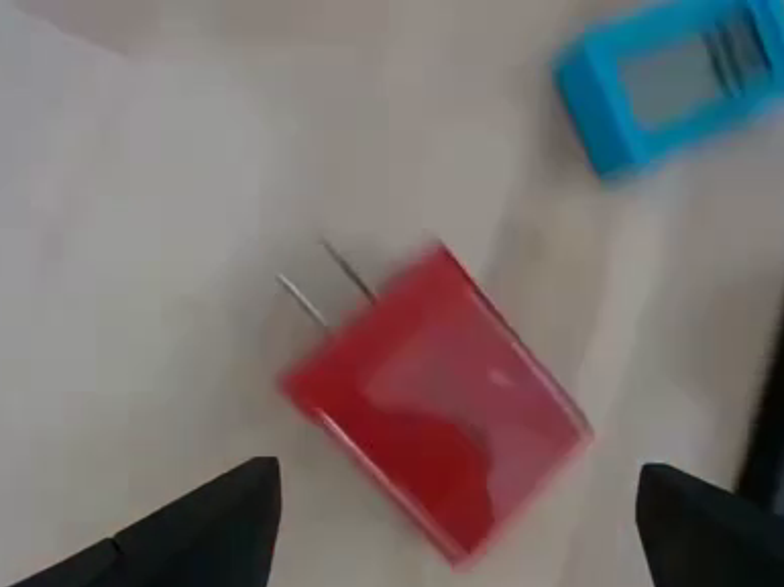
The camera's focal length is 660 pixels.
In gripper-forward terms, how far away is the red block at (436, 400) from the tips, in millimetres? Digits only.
31
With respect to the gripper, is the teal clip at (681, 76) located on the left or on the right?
right
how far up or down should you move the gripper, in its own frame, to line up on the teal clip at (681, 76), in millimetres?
70 up
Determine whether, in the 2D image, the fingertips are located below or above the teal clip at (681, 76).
below
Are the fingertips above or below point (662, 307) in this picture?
below
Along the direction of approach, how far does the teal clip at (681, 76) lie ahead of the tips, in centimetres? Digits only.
9.1
